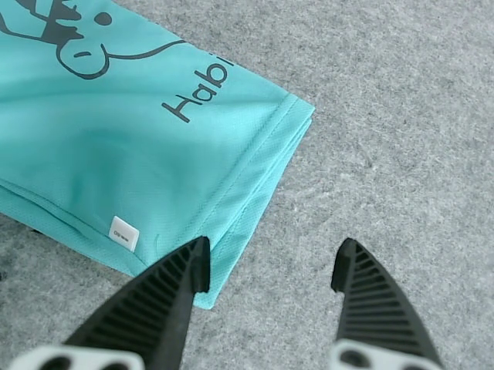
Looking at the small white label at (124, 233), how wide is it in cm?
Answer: 1.1
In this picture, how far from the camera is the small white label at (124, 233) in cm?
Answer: 18.6
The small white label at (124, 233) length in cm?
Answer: 1.6
